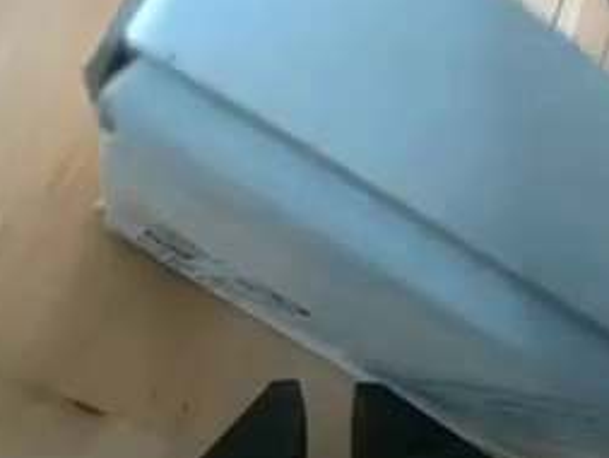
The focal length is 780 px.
pixel (49, 181) distance from lens (inches) ... 4.5
estimated depth of pixel (420, 44) (inches) ... 2.5
range delta pixel (126, 384) minus pixel (482, 39) (inches) ... 1.8
